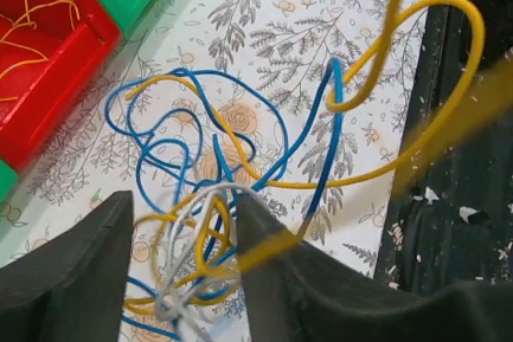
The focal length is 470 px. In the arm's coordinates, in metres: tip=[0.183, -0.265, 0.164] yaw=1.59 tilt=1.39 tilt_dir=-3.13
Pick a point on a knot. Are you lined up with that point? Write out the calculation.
Knot: at (190, 257)
Spot straight below the gripper: (172, 296)
Offset right in the picture ≈ 0.010 m
Offset up in the picture ≈ 0.023 m
Picture right, in the arm's axes = (cos(yaw), sin(yaw)) = (cos(1.59), sin(1.59)) = (-0.019, 1.000)
Picture up, in the arm's axes = (-sin(yaw), cos(yaw)) = (-1.000, -0.019)
Move = offset right * picture right + offset up * picture up = 0.010 * (-0.019, 1.000) + 0.023 * (-1.000, -0.019) = (-0.023, 0.010) m
New position = tip + move = (0.183, -0.265) + (-0.023, 0.010) = (0.160, -0.255) m
Length of the move = sqrt((-0.023)^2 + 0.010^2) = 0.025 m
Lined up (within 0.02 m)? 0.025 >= 0.02, so no
